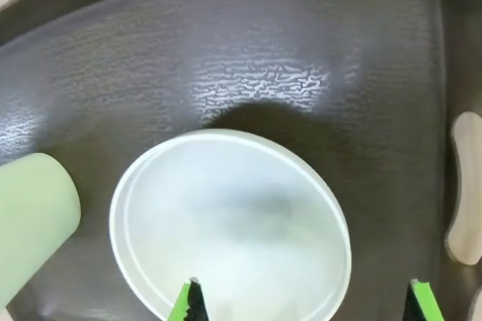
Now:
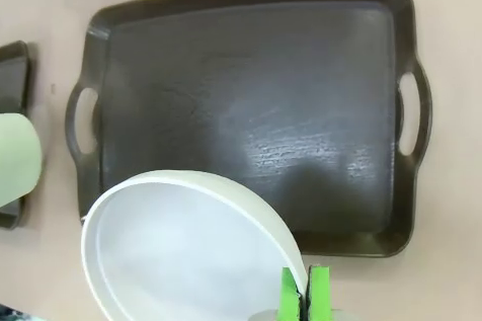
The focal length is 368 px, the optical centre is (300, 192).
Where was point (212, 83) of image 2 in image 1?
[105, 154]
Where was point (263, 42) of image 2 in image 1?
[172, 65]
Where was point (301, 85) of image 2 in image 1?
hidden
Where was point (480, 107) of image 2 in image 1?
out of view
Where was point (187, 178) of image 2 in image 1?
moved
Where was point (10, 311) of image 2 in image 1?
out of view
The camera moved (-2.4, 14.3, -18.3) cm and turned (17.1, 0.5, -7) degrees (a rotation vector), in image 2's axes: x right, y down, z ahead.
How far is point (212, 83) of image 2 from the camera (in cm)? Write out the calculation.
Match in image 1: (105, 154)
Lens distortion: too large to triangulate
Estimated depth: about 38.6 cm
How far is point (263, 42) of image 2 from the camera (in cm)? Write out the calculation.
Match in image 1: (172, 65)
Lens distortion: too large to triangulate
Estimated depth: about 37.5 cm
